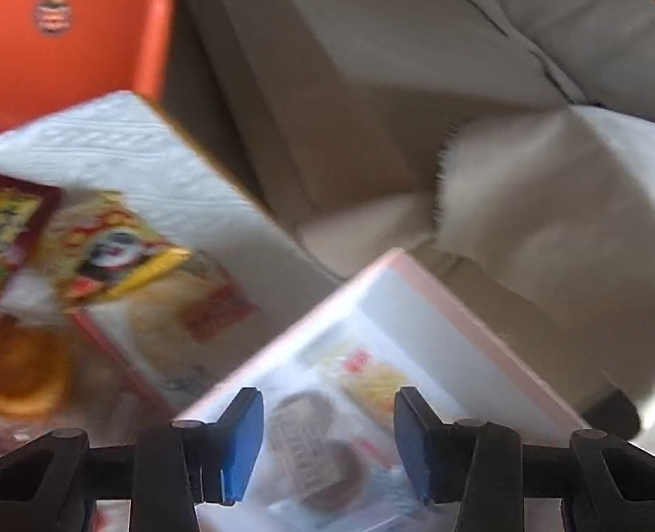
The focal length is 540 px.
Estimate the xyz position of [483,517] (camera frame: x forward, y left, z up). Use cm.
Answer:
(7.1, -2.2, -3.6)

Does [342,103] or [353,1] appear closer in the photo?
[342,103]

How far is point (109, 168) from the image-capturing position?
364 millimetres

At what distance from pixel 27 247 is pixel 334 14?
74.6cm

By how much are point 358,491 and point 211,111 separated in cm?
107.5

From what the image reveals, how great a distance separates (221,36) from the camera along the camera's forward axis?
1127mm

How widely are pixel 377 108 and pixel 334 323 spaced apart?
18.60 inches

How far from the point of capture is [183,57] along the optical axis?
1280 mm

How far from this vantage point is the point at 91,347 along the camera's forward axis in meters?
0.276

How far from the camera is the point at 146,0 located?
520 mm

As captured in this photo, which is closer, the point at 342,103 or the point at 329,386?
the point at 329,386

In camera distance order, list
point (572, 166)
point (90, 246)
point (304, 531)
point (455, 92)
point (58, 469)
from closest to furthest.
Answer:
point (58, 469), point (304, 531), point (90, 246), point (572, 166), point (455, 92)

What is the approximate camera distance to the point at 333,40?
0.810m

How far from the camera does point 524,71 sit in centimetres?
96.9

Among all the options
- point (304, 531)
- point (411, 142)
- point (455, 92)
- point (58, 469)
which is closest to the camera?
point (58, 469)

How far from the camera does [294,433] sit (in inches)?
11.25

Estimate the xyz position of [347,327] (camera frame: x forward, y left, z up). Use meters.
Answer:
(0.331, -0.012, -0.037)

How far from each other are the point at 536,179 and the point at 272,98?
557mm

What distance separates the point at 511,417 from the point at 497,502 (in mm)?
263

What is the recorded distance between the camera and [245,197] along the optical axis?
1.292ft

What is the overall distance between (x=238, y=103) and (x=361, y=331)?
33.62 inches

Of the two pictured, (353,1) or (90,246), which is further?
(353,1)

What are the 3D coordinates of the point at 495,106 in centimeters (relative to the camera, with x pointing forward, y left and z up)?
(83.4, -27.1, 25.9)
